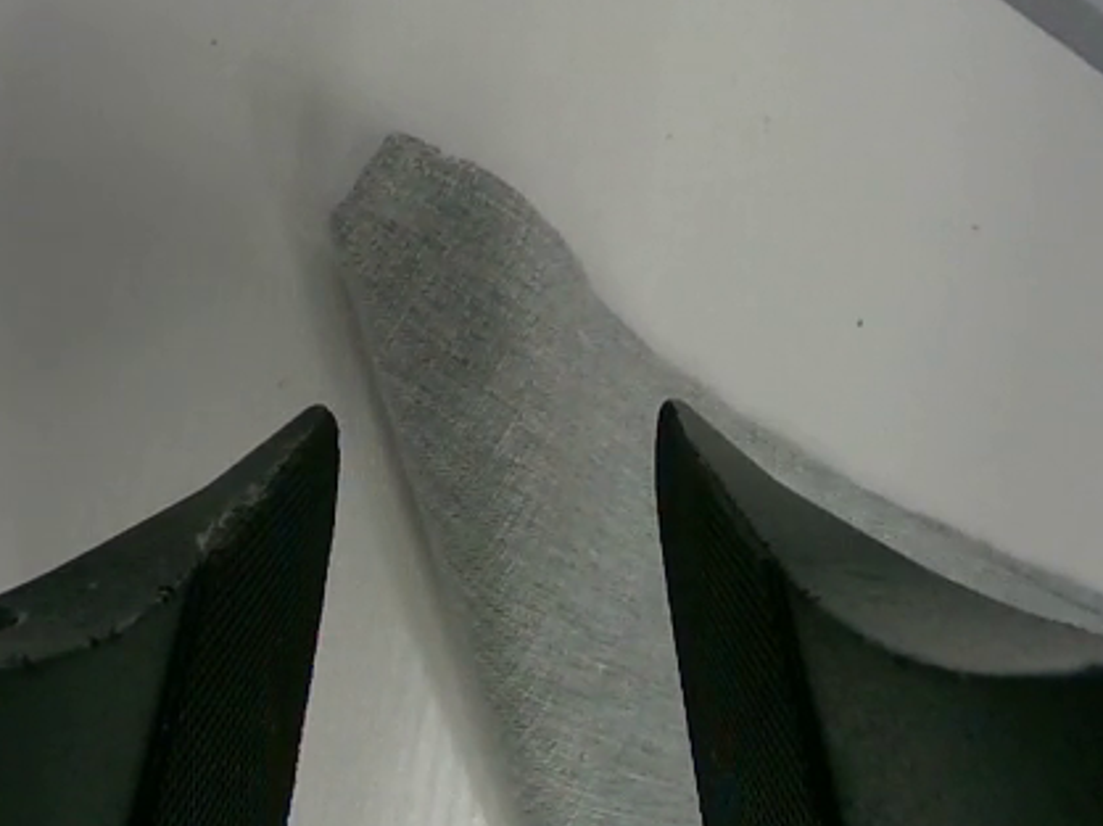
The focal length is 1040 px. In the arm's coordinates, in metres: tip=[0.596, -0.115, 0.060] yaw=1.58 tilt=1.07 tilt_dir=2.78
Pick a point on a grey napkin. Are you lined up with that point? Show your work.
Grey napkin: at (521, 391)
Spot straight below the gripper: (356, 411)
Offset right in the image ≈ 0.026 m
Offset up in the image ≈ 0.003 m
Image right, in the arm's axes = (cos(yaw), sin(yaw)) = (cos(1.58), sin(1.58)) = (-0.009, 1.000)
Image up, in the arm's axes = (-sin(yaw), cos(yaw)) = (-1.000, -0.009)
Move = offset right × image right + offset up × image up = 0.026 × (-0.009, 1.000) + 0.003 × (-1.000, -0.009) = (-0.003, 0.026) m
Target = tip + move = (0.596, -0.115) + (-0.003, 0.026) = (0.593, -0.089) m
Distance to move = √((-0.003)² + 0.026²) = 0.026 m
Lined up (within 0.02 m)? 0.026 ≥ 0.02, so no
